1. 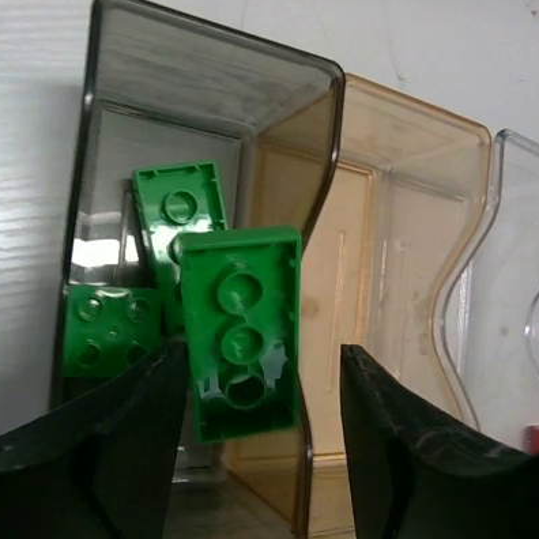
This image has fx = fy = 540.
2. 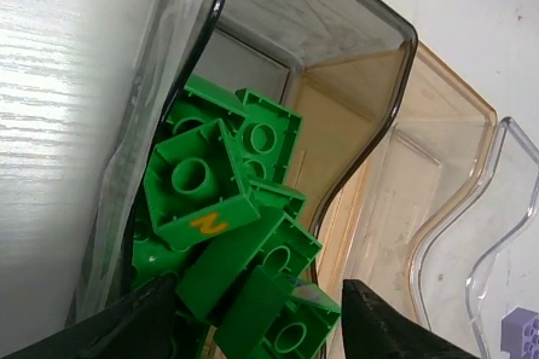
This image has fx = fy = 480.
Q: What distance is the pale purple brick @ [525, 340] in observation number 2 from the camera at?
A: About 42.0 cm from the camera.
